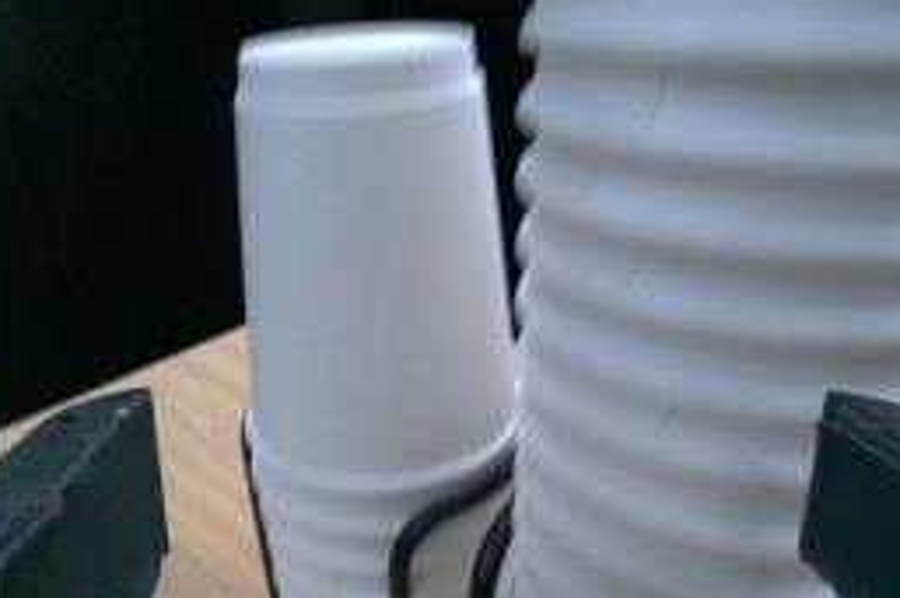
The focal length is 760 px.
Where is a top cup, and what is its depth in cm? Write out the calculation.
Pixel: (376, 305)
Edges: (243, 259), (498, 241)
Apparent span = √((498 - 243)² + (259 - 241)²) = 256 px
True span ≈ 6.8 cm
Distance from the camera = focal length · true span / apparent span = 760 · 6.8 / 256 = 20.2 cm
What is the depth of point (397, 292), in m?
0.19
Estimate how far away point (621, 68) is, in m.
0.11
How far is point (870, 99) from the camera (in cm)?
10.0
